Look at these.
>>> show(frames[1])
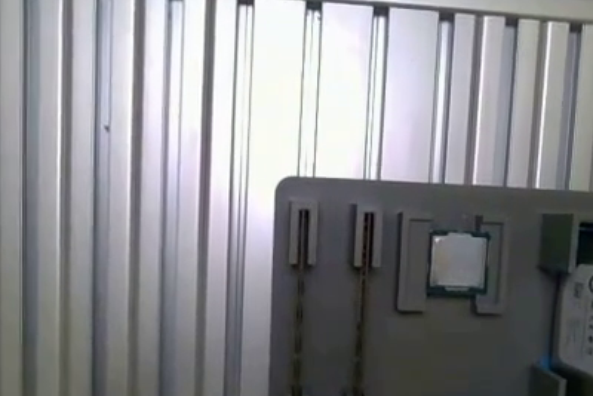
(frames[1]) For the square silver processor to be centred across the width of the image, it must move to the left.
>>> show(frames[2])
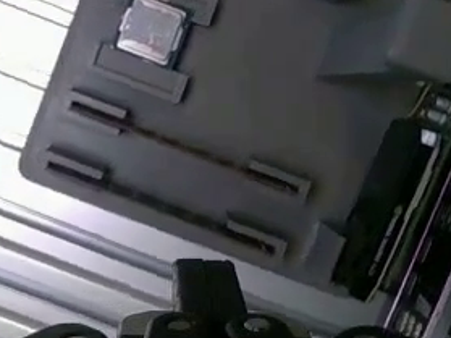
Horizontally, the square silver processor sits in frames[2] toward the left.
